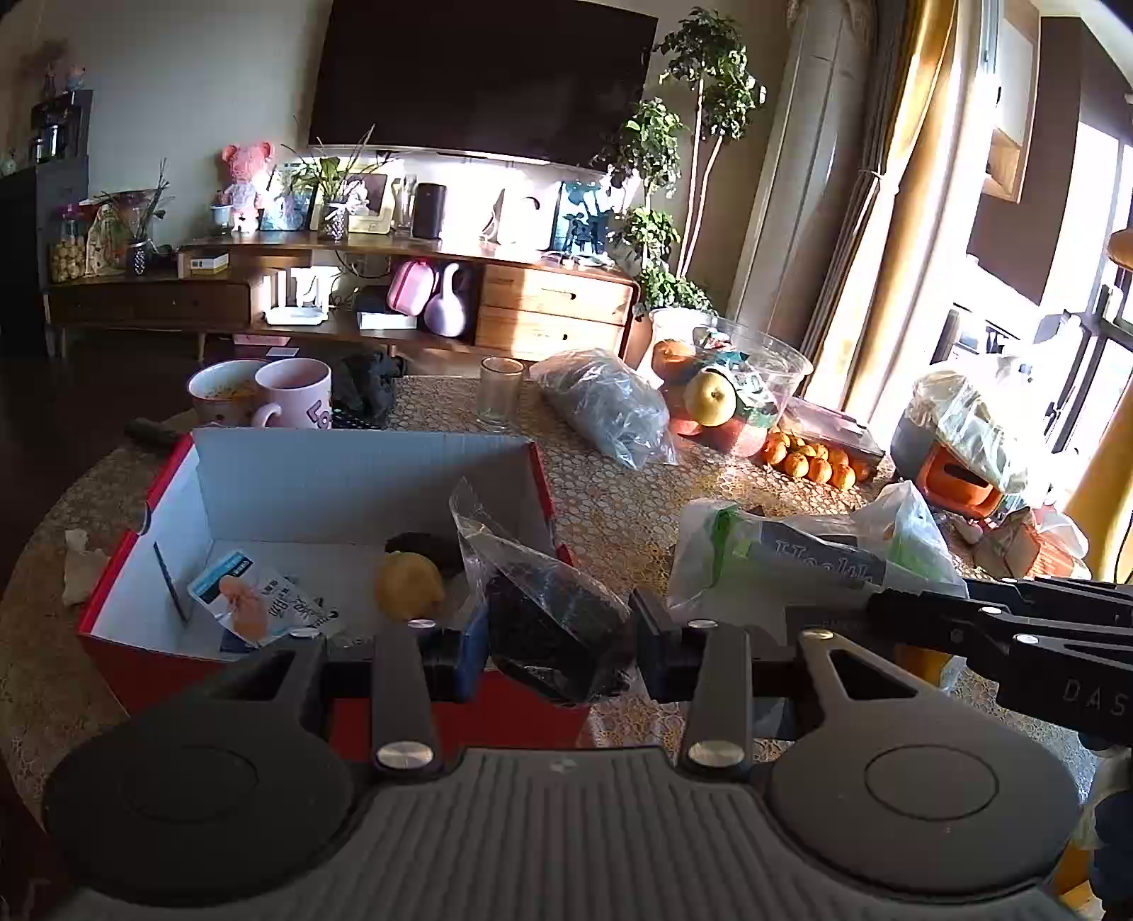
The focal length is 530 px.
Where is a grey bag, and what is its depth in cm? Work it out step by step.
Pixel: (606, 411)
Edges: (583, 438), (638, 375)
Apparent size = sqrt((638 - 583)^2 + (438 - 375)^2) = 84 px
Physical size: about 10.6 cm
Distance from the camera = focal length * physical size / apparent size = 530 * 10.6 / 84 = 66.9 cm
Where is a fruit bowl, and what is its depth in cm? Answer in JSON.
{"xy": [737, 397], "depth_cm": 66.4}
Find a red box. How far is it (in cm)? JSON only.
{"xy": [128, 560], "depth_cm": 23.3}
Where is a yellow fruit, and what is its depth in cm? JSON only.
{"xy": [409, 585], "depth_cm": 32.5}
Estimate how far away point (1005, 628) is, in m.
0.11
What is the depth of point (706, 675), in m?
0.08
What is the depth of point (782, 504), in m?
0.63
